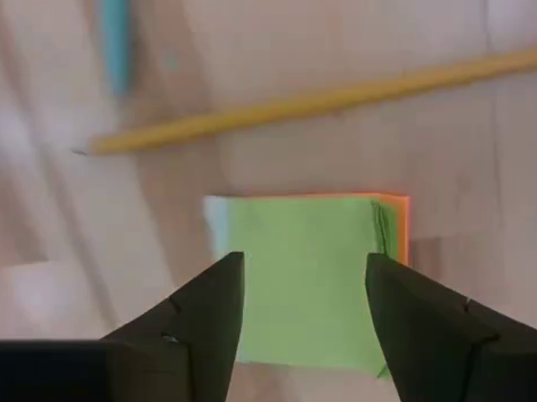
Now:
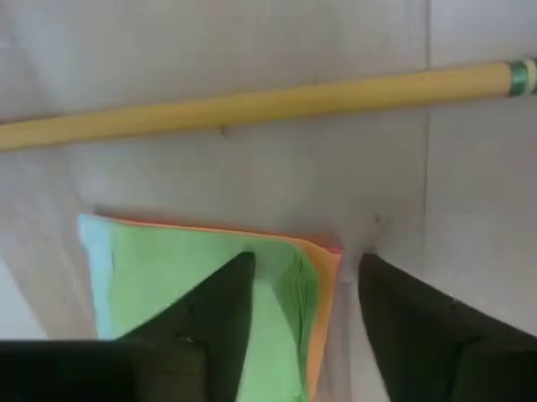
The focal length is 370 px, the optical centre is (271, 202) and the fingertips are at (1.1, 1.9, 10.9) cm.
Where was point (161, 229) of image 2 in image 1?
[269, 201]
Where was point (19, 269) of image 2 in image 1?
[169, 239]
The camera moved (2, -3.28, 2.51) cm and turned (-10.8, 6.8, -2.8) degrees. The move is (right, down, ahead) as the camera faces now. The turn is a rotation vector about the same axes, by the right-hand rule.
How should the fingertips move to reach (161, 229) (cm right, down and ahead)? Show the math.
In image 1: (269, 201)
Lens distortion: small
Without the rotation = (269, 201) rotated by (10.8, -6.8, 2.8) degrees = (226, 129)
Shift in y = 129 - 229 = -100 px
Pixels from centre = 129 - 202 = -73 px
Depth = (focal length × move down - pixels from centre × move ahead) / shift = (370 × (-3.28) - (-73) × 2.51) / (-100) = (-1213.6 - (-183.23)) / (-100) = -1030.37 / (-100) = 10.3 cm
Right of the camera = (x - centre x) × depth / focal length = (161 - 271) × 10.3 / 370 = -3.1 cm
Down from the camera = (y - centre y) × depth / focal length = (229 - 202) × 10.3 / 370 = 0.8 cm
Offset = (right, down, depth) - fingertips = (-3.1, 0.8, 10.3) - (1.1, 1.9, 10.9) = (-4.2, -1.1, -0.6) cm
If I closed now, would that point be between the fingertips? maybe
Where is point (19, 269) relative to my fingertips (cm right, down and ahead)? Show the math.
In image 1: (169, 239)
Lens distortion: small
Without the rotation = (169, 239) rotated by (10.8, -6.8, 2.8) degrees = (120, 163)
Shift in y = 163 - 269 = -106 px
Pixels from centre = 163 - 202 = -39 px
Depth = (focal length × move down - pixels from centre × move ahead) / shift = (370 × (-3.28) - (-39) × 2.51) / (-106) = (-1213.6 - (-97.89)) / (-106) = -1115.71 / (-106) = 10.5 cm
Right of the camera = (x - centre x) × depth / focal length = (19 - 271) × 10.5 / 370 = -7.2 cm
Down from the camera = (y - centre y) × depth / focal length = (269 - 202) × 10.5 / 370 = 1.9 cm
Offset = (right, down, depth) - fingertips = (-7.2, 1.9, 10.5) - (1.1, 1.9, 10.9) = (-8.3, 0.0, -0.4) cm
If I closed now, would that point be between the fingertips? no
